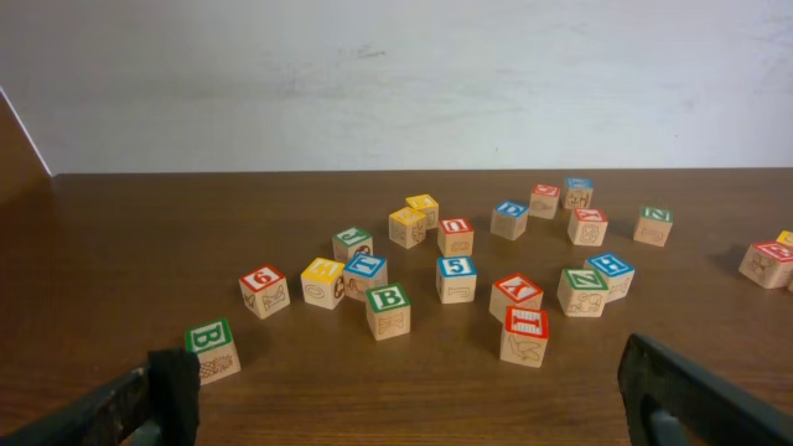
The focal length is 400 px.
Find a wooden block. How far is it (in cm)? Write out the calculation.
Position in the image: (387, 297)
Edge pixels: (382, 286), (394, 335)
Span in the image = sqrt((394 - 382)^2 + (335 - 286)^2) = 50 px
Physical span ≈ 4.1 cm
Distance from the camera = focal length * physical span / span in the image = 400 * 4.1 / 50 = 32.8 cm
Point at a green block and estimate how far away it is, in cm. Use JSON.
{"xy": [207, 336], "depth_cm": 29.3}
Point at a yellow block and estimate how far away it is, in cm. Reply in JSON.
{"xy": [324, 270], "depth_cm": 35.9}
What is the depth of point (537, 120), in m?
0.587
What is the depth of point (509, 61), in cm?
54.6
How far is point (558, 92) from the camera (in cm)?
56.6
